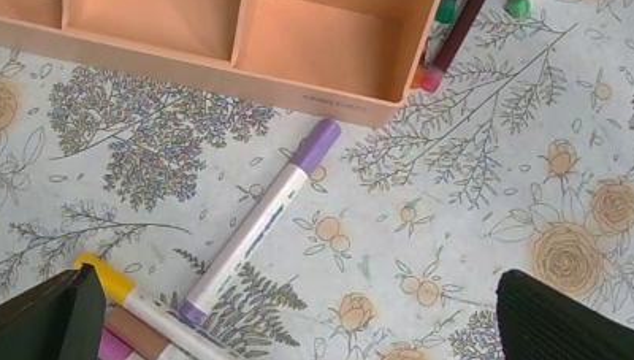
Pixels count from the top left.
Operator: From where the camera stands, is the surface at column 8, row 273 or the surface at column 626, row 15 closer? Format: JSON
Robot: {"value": "surface at column 8, row 273"}
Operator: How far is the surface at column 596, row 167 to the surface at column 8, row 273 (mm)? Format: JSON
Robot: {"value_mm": 311}
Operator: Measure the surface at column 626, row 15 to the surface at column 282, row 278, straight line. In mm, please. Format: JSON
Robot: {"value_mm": 246}
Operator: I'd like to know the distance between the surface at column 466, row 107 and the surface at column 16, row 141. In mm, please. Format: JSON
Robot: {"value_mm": 235}
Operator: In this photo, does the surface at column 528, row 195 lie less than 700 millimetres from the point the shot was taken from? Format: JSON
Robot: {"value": true}
